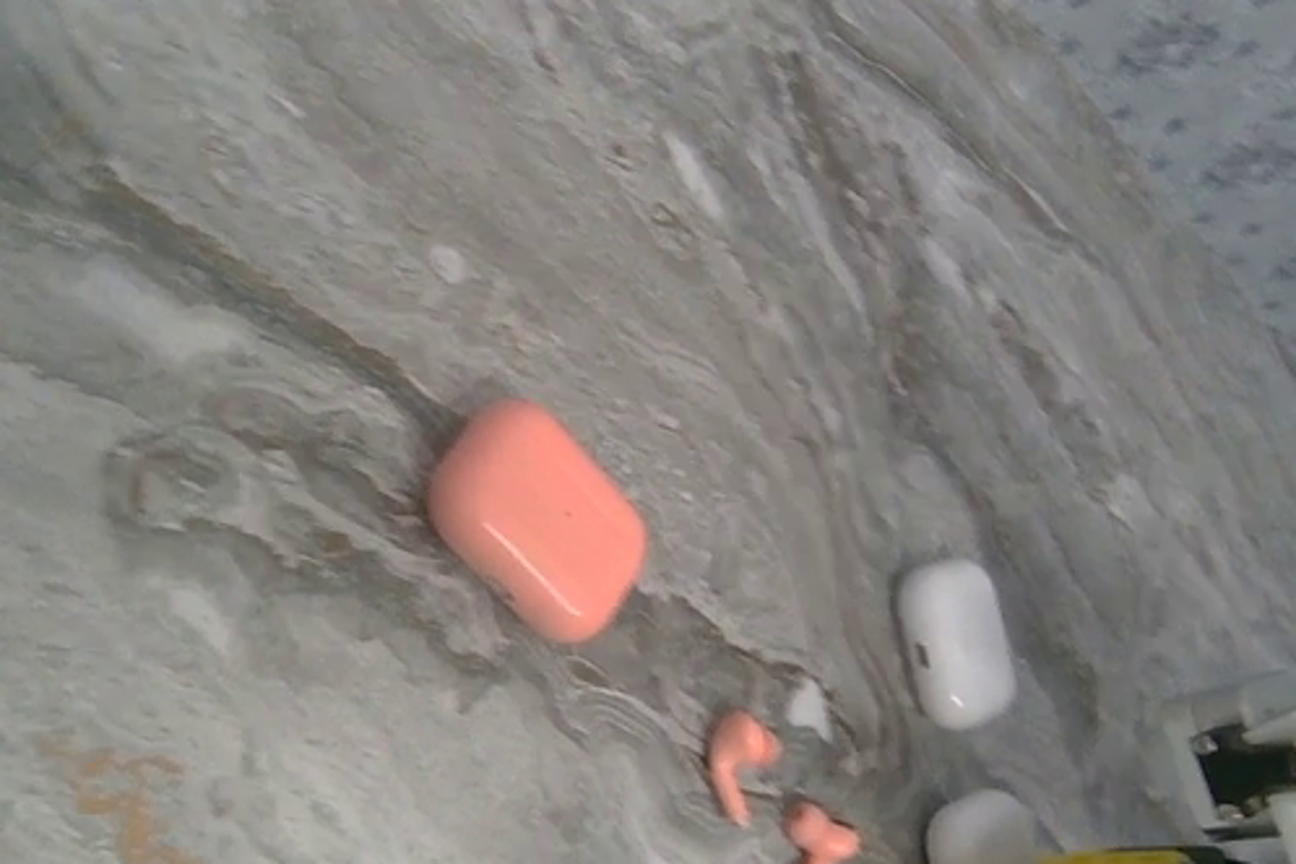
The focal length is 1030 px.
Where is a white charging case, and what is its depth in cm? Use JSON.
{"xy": [956, 638], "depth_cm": 35.7}
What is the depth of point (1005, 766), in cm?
40.0
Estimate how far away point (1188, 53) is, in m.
0.558
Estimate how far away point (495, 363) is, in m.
0.274
